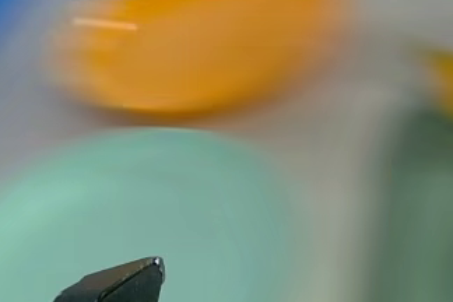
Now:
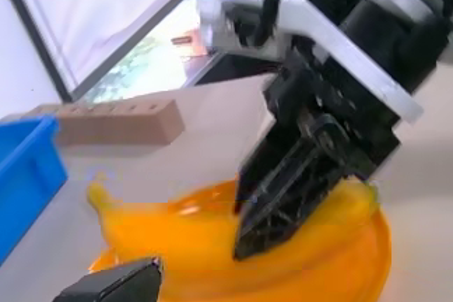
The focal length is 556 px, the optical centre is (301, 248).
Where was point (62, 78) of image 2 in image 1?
out of view
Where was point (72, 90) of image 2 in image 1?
out of view
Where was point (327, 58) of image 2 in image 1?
out of view
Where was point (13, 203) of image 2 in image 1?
out of view
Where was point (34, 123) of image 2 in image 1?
out of view
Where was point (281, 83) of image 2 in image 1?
out of view
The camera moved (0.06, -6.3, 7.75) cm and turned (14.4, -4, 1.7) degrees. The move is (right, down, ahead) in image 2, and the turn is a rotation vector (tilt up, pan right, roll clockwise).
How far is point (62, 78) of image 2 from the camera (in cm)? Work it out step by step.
In image 1: out of view, so can't triangulate
Estimated depth ≈ 114.0 cm
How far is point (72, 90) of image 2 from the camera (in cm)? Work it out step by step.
In image 1: out of view, so can't triangulate
Estimated depth ≈ 116.7 cm
